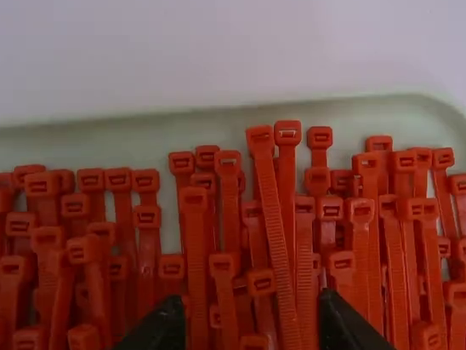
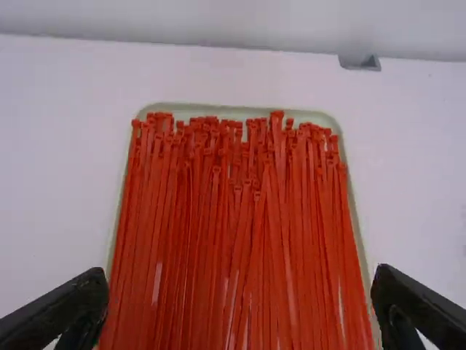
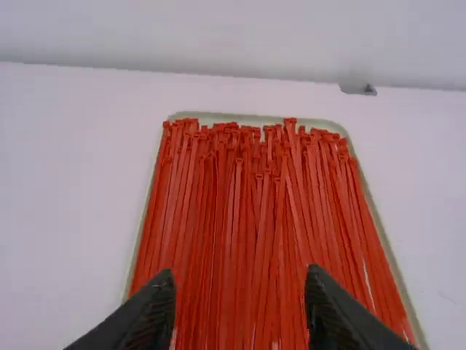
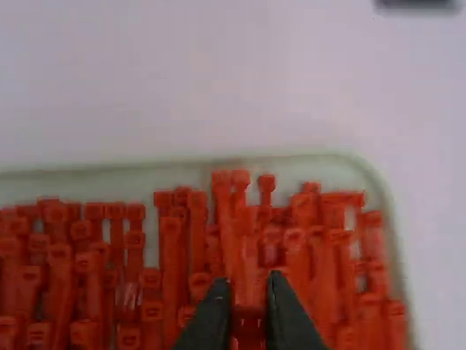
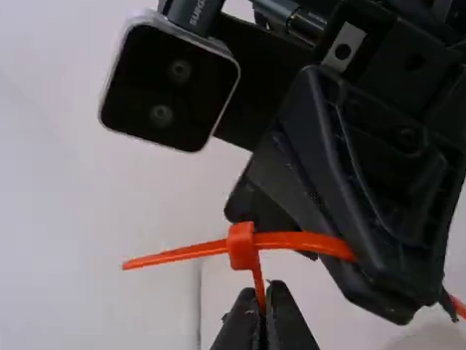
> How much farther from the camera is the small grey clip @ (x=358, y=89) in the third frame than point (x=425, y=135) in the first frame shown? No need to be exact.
404 mm
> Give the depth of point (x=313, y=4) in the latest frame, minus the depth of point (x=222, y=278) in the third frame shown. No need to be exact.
-66 mm
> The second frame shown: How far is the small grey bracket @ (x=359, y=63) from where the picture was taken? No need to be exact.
458 mm
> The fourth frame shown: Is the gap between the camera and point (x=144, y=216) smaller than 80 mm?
no
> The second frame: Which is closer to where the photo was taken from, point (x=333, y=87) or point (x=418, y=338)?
point (x=418, y=338)
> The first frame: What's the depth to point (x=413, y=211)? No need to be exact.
116 mm
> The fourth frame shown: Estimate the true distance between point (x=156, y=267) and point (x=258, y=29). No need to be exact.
150 mm
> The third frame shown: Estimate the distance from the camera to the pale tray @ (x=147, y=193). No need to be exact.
316 mm
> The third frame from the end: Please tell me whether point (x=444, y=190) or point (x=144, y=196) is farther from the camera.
point (x=444, y=190)
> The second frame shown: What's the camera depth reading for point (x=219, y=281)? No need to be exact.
276 mm
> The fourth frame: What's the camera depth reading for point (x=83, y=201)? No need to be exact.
169 mm
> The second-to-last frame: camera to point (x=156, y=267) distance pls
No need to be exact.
166 mm
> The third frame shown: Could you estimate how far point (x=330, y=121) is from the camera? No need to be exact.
424 mm
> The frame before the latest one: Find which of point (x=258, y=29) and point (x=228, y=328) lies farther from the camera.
point (x=258, y=29)
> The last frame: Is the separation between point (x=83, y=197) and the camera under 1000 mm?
yes
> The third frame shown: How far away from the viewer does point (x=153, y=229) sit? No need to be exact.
288 mm
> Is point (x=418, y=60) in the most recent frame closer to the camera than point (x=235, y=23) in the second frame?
yes
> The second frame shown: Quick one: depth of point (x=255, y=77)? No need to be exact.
412 mm
